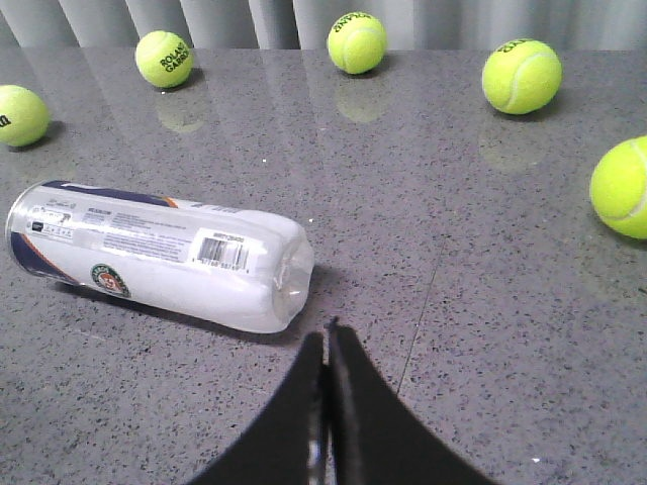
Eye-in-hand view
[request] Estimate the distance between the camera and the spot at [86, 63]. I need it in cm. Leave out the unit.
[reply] 79.8
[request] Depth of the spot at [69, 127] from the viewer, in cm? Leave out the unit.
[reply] 61.2
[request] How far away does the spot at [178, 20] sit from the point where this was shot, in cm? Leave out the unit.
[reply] 75.7
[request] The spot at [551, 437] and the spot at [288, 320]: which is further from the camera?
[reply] spot at [288, 320]
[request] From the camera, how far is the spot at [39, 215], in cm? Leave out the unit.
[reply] 33.1
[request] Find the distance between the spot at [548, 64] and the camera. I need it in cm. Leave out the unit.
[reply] 41.9
